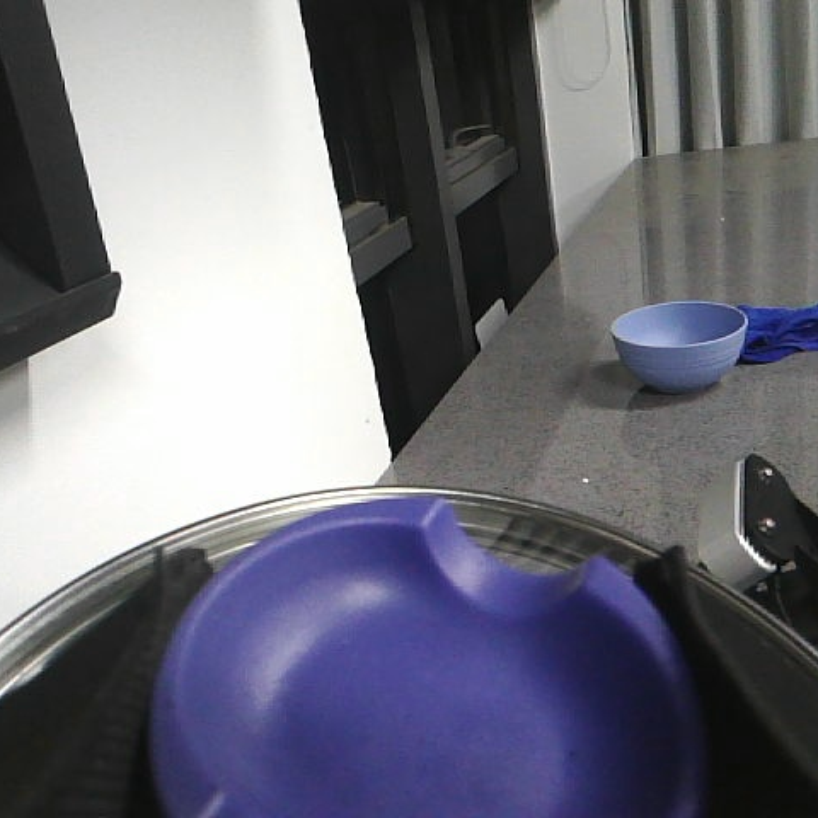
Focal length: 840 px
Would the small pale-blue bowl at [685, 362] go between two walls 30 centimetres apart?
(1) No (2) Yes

2

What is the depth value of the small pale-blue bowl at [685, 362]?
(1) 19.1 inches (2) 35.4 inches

2

